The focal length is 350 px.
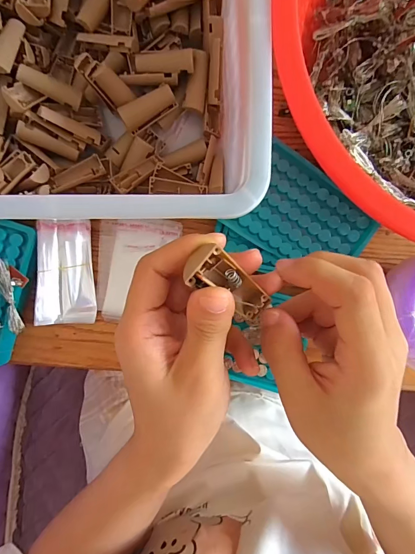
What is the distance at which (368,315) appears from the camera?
0.458 feet

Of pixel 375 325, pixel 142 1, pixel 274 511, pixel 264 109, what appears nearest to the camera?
pixel 375 325

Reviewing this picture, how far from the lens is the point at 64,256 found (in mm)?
342

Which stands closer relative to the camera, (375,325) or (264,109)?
(375,325)

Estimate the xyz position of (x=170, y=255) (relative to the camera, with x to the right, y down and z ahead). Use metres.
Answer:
(-0.016, -0.010, 0.158)

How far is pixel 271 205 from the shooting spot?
32.6 centimetres

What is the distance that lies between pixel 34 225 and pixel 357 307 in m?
0.288

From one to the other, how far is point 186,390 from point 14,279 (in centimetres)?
22.3

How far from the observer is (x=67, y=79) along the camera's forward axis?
0.331 m

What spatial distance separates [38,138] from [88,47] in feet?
0.315

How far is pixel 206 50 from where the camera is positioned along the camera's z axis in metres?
0.321

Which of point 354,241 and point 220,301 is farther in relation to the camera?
point 354,241

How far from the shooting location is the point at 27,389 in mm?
471

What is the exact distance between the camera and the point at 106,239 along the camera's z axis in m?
0.352

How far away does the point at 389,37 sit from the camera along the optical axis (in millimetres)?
296

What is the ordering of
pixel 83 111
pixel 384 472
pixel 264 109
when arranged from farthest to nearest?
pixel 83 111, pixel 264 109, pixel 384 472

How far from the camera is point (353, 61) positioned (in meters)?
0.308

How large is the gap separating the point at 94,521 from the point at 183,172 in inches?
10.93

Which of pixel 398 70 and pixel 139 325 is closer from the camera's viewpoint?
pixel 139 325

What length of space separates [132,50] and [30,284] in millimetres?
223

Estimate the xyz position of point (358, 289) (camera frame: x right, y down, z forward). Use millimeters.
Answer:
(62, 5, 139)

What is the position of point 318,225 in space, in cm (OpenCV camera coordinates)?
(10.5, -4.8, 32.5)

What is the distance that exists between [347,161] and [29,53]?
10.74 inches
